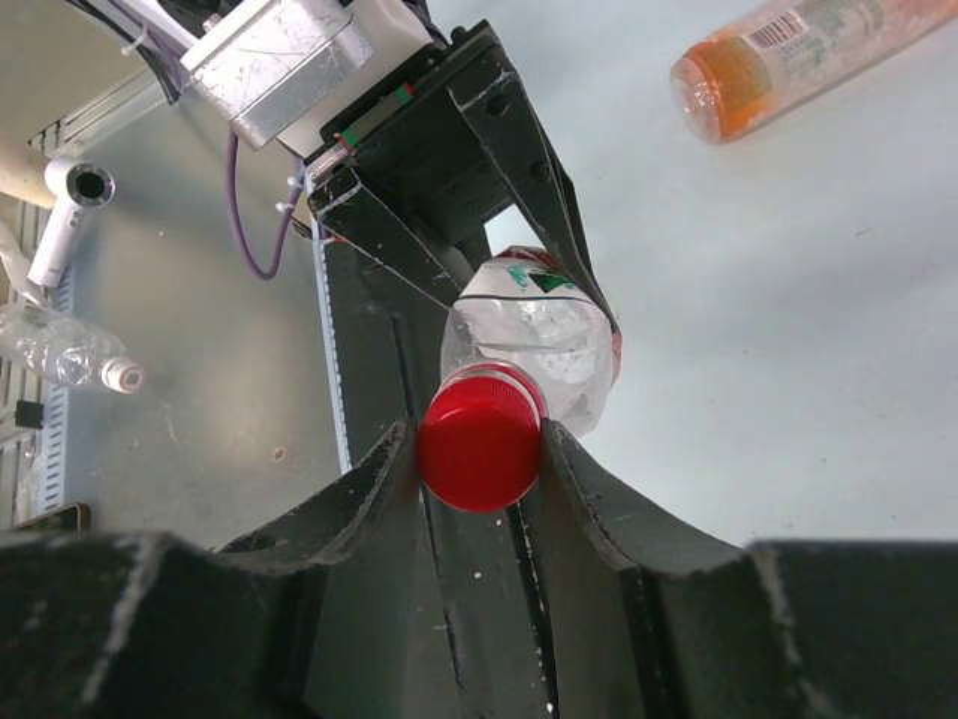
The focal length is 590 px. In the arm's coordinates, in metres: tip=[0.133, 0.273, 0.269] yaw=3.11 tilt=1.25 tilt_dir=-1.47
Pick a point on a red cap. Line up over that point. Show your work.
Red cap: pixel (476, 448)
Spot straight below the gripper: (481, 429)
Error right in the image ≈ 0.003 m
Error up in the image ≈ -0.007 m
Image right, in the arm's axes = (cos(yaw), sin(yaw)) = (cos(3.11), sin(3.11)) = (-1.000, 0.032)
Image up, in the arm's axes = (-sin(yaw), cos(yaw)) = (-0.032, -1.000)
Move = error right × image right + error up × image up = 0.003 × (-1.000, 0.032) + (-0.007) × (-0.032, -1.000) = (-0.003, 0.007) m
Goal = tip + move = (0.133, 0.273) + (-0.003, 0.007) = (0.130, 0.280) m
Distance to move = √((-0.003)² + 0.007²) = 0.008 m
Lined up before the move (within 0.02 m)? 0.008 < 0.02, so yes
